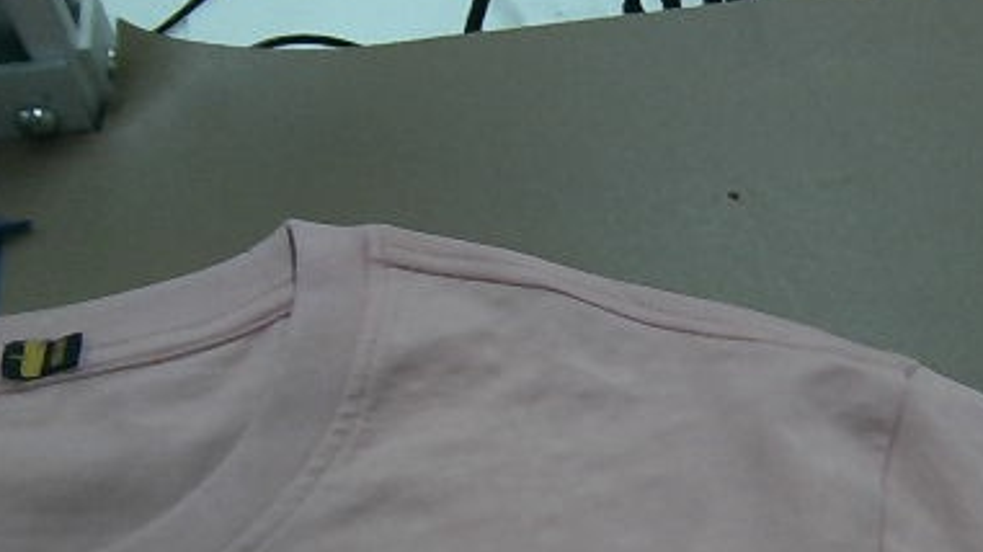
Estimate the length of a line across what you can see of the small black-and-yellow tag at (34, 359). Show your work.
Real span ≈ 1.7 cm
Opposite edges: (2, 363), (79, 354)
Span in the image = √((79 - 2)² + (363 - 354)²) = 78 px
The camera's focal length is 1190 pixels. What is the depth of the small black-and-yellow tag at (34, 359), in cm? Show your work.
Depth = focal length · real span / span in the image = 1190 · 1.7 / 78 = 25.9 cm
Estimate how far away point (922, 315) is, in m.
0.286
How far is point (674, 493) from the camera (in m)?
0.255
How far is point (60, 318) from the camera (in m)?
0.281
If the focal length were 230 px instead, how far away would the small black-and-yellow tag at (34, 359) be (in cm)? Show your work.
Depth = focal length · real span / span in the image = 230 · 1.7 / 78 = 5.0 cm
